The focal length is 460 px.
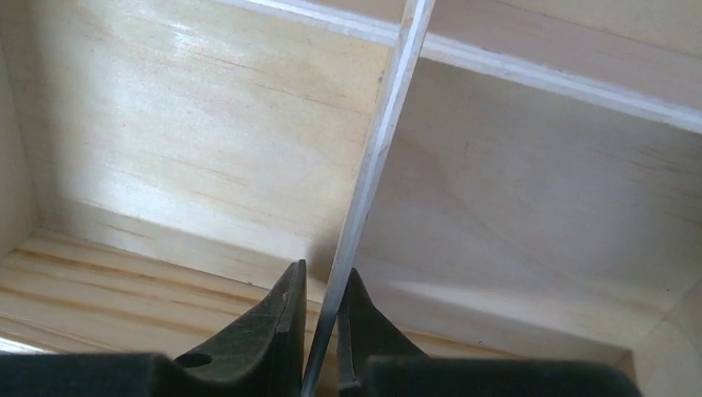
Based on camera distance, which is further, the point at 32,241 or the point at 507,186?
the point at 32,241

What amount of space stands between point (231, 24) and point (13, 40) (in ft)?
0.22

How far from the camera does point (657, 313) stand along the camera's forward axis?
0.15 meters

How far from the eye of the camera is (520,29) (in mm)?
97

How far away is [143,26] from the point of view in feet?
0.40

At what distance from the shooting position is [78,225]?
0.16 m

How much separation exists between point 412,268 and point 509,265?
0.103 ft

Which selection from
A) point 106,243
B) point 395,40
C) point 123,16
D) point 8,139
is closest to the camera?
point 395,40

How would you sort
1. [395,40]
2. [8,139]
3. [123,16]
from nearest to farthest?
[395,40] < [123,16] < [8,139]

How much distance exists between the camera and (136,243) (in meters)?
0.17

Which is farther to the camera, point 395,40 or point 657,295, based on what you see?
point 657,295

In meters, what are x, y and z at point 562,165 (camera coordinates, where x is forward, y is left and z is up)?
(0.129, -0.059, 0.009)

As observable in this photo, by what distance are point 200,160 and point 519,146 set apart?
95 mm

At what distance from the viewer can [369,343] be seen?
82 millimetres

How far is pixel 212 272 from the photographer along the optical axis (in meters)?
0.17

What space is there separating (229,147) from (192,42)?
3.1cm

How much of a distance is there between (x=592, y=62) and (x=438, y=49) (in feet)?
0.10

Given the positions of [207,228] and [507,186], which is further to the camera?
[207,228]

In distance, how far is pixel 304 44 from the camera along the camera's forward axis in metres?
0.12

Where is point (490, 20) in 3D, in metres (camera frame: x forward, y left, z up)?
(0.097, -0.029, 0.037)

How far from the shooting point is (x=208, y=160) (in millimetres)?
142

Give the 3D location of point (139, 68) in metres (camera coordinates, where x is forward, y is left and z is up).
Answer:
(0.129, 0.060, 0.037)

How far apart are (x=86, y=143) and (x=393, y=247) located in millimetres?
105
